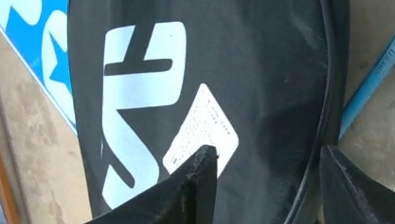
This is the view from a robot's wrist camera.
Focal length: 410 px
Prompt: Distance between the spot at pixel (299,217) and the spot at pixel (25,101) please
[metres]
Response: 0.437 metres

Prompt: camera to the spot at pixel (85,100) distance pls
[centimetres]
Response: 27.2 centimetres.

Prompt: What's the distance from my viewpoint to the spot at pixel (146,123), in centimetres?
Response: 22.7 centimetres.

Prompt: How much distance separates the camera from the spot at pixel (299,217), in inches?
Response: Approximately 6.3 inches.

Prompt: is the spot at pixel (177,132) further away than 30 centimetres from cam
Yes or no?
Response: No.

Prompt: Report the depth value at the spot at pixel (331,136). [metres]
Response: 0.152 metres.

